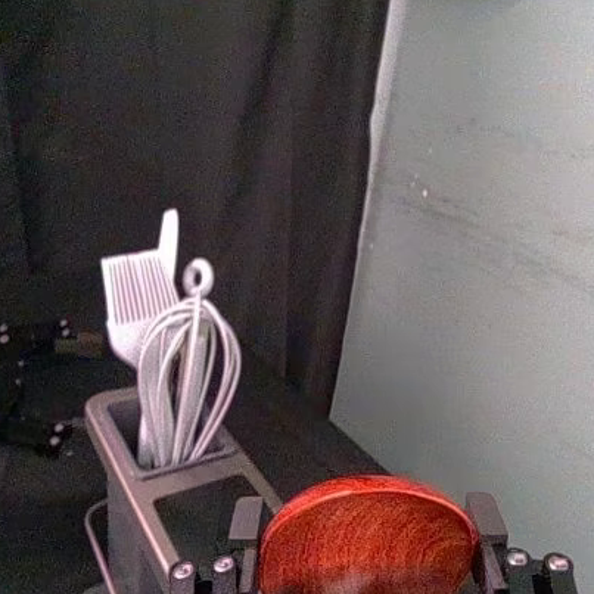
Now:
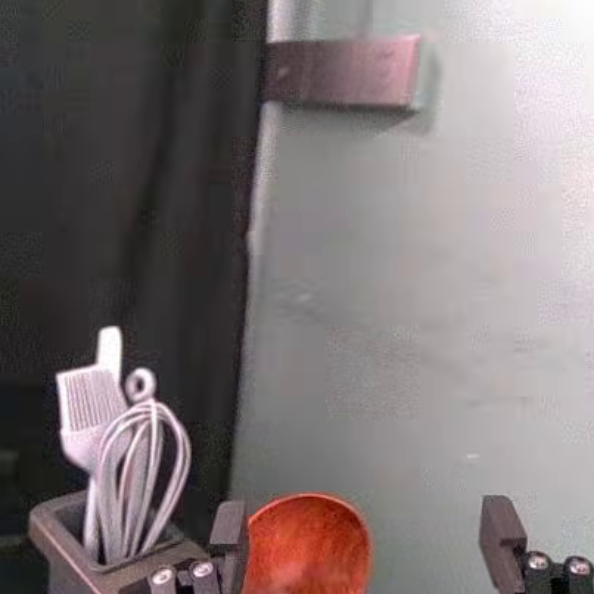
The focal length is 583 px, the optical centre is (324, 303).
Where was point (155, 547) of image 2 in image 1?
[202, 457]
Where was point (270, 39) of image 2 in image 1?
out of view
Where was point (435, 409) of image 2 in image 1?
[560, 326]
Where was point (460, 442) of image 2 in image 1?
[584, 367]
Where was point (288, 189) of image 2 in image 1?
[415, 67]
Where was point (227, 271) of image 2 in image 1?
[343, 160]
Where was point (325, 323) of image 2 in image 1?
[444, 222]
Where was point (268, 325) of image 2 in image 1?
[384, 220]
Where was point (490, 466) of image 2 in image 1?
out of view
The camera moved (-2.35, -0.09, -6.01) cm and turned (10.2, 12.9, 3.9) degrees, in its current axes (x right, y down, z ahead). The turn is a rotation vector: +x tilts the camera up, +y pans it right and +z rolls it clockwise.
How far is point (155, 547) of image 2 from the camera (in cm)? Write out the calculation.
In image 1: (202, 457)
Lens distortion: small
Without the rotation = (202, 457) rotated by (-10.2, -12.9, -3.9) degrees = (57, 607)
Shift in x = 57 − 155 = -98 px
Pixels from centre = 57 − 324 = -267 px
Depth = (focal length × move right − pixels from centre × move ahead) ÷ shift = (583 × (-2.35) − (-267) × (-6.01)) ÷ (-98) = (-1370.05 − 1604.67) ÷ (-98) = -2974.72 ÷ (-98) = 30.4 cm
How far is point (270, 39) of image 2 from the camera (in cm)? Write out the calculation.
In image 1: out of view, so can't triangulate
Depth ≈ 87.9 cm
